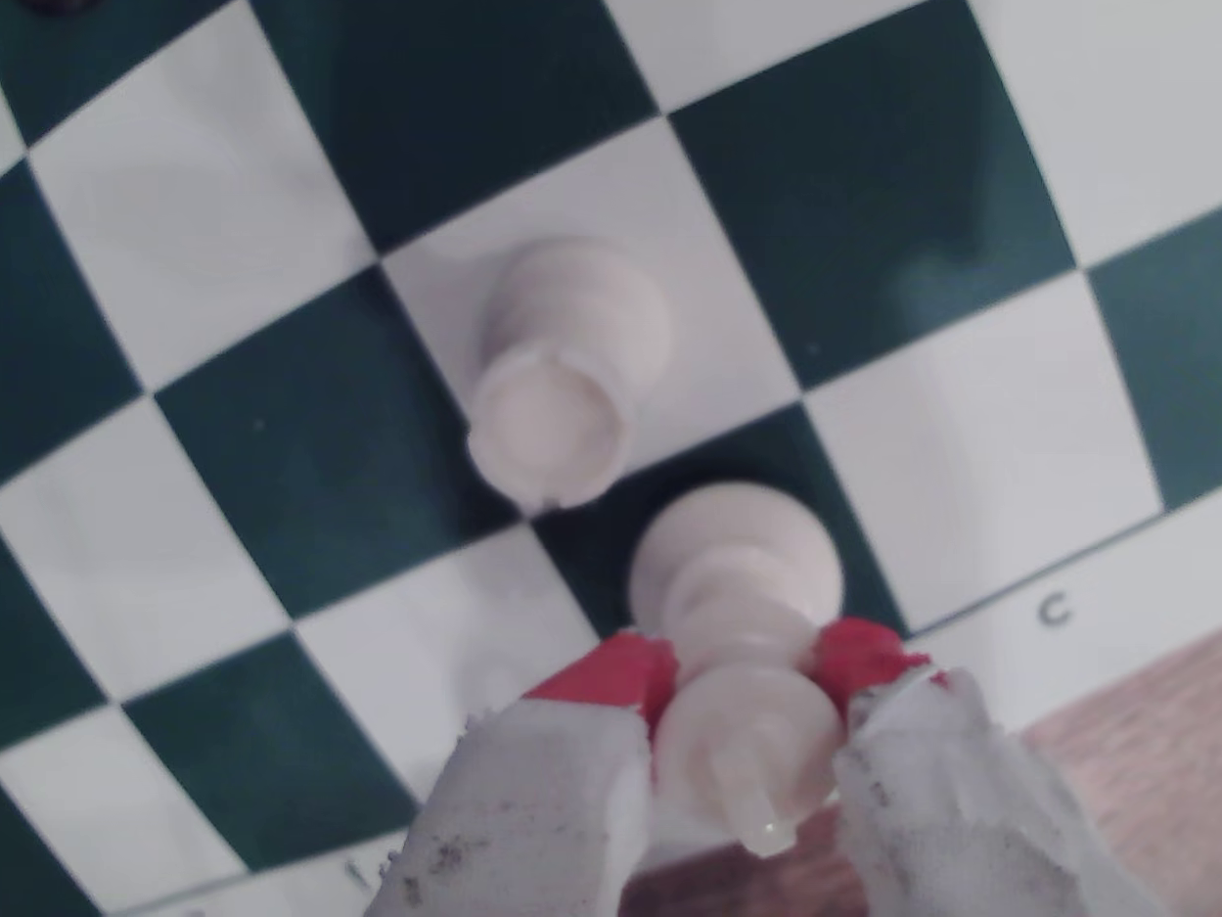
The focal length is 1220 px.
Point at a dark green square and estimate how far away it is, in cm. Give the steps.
Location: (858, 152)
Opposite edges: (738, 252), (1019, 122)
Span in pixels = √((1019 - 738)² + (252 - 122)²) = 310 px
True span ≈ 3.5 cm
Depth = focal length × true span / span in pixels = 1220 × 3.5 / 310 = 13.8 cm
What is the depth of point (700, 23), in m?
0.12
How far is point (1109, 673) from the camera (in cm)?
15.4
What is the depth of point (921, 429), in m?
0.14
